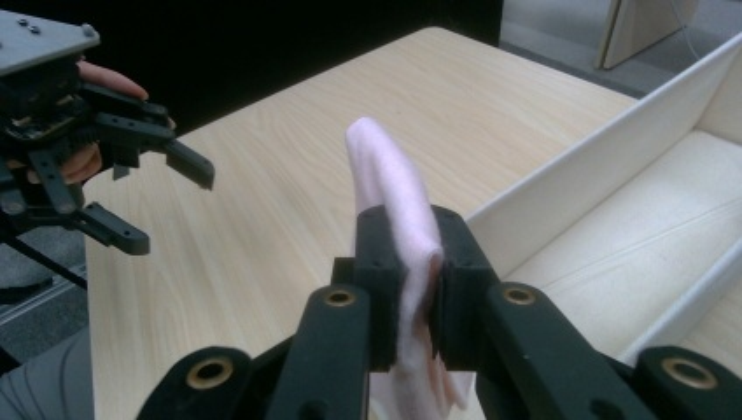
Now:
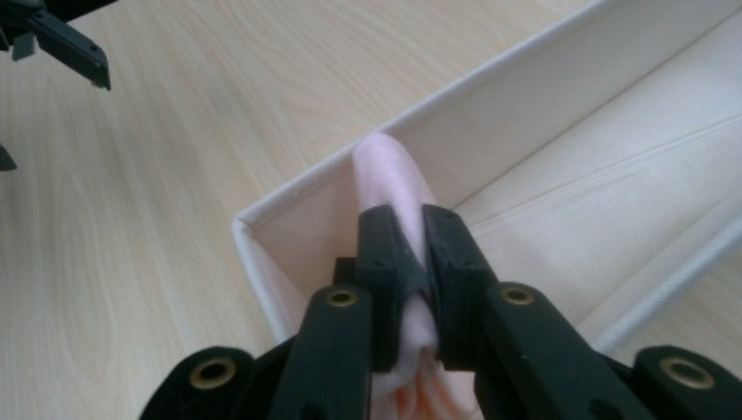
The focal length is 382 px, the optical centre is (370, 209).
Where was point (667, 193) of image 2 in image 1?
[650, 280]
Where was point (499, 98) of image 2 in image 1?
[508, 215]
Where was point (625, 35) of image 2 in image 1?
[597, 164]
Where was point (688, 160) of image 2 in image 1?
[663, 253]
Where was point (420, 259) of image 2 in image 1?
moved
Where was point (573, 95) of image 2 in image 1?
[564, 206]
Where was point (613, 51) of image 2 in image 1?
[590, 174]
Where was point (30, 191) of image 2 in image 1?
[129, 287]
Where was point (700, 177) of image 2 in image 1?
[675, 267]
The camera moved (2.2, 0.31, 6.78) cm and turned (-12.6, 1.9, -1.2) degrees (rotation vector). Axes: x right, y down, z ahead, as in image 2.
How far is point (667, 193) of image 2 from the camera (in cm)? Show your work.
In image 1: (650, 280)
Lens distortion: small
Corrected for the turn = (650, 280) rotated by (12.6, -1.9, 1.2) degrees = (626, 200)
Parallax in x = 626 - 667 = -41 px
Pixels from centre = 626 - 370 = 256 px
Depth = (focal length · move right - pixels from centre · move ahead) / parallax = (382 · 2.2 - 256 · 6.78) / (-41) = (840.4 - 1735.68) / (-41) = -895.28 / (-41) = 21.8 cm
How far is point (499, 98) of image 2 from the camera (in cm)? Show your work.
In image 1: (508, 215)
Lens distortion: small
Corrected for the turn = (508, 215) rotated by (12.6, -1.9, 1.2) degrees = (497, 133)
Parallax in y = 133 - 98 = 35 px
Pixels from centre = 133 - 209 = -76 px
Depth = (focal length · move down - pixels from centre · move ahead) / parallax = (382 · 0.31 - (-76) · 6.78) / 35 = (118.42 - (-515.28)) / 35 = 633.7 / 35 = 18.1 cm
